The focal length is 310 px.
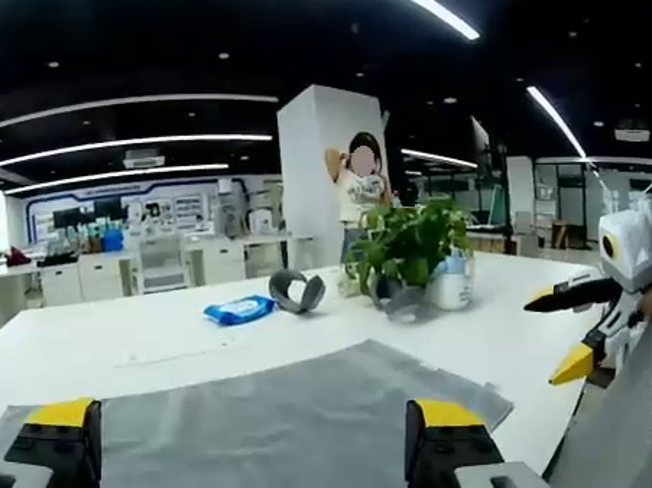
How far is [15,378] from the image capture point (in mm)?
307

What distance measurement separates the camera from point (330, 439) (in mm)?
311

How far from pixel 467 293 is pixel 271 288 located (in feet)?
1.82

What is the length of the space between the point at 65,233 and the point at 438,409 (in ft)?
20.26

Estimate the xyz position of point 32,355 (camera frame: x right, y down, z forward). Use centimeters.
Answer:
(-64.5, 24.8, 41.1)

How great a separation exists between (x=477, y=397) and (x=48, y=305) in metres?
3.02

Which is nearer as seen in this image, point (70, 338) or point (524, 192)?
point (70, 338)

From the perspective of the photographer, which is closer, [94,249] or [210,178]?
[94,249]

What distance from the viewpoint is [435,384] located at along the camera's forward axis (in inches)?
16.73

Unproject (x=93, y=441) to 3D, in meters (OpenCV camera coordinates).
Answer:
(-0.077, 0.069, 0.066)

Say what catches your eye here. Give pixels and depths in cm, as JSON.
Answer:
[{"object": "grey towel", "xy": [262, 455], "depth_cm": 27.8}, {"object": "blue wipes pack", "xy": [237, 311], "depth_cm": 74.9}, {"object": "white table", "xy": [145, 338], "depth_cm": 59.8}, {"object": "potted plant", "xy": [414, 246], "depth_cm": 77.3}]

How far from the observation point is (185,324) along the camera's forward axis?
2.306 feet

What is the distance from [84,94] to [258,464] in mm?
4114

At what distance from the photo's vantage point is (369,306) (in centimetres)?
84.1

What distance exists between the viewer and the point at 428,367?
484mm

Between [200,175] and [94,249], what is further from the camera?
[200,175]

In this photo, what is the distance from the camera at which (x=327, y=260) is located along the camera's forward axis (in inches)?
137.25

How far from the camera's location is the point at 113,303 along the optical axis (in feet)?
2.84
